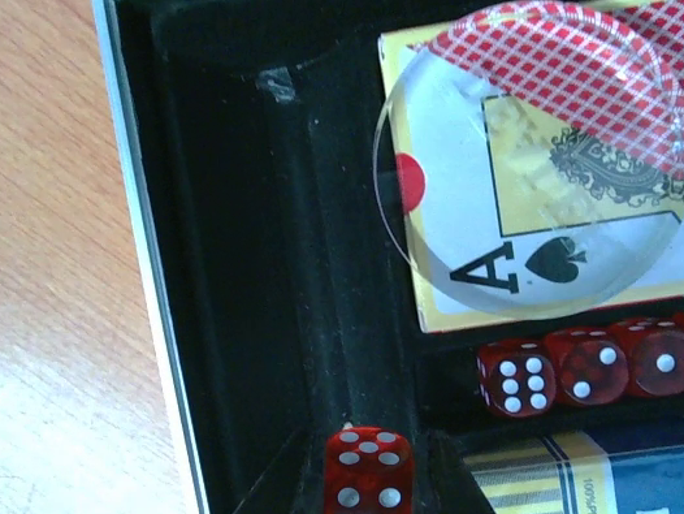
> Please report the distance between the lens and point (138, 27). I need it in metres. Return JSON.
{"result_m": 0.112}
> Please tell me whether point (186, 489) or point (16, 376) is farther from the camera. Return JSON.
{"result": "point (16, 376)"}
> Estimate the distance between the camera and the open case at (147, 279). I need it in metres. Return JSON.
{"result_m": 0.109}
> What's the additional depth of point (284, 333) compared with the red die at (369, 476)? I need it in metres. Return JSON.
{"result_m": 0.063}
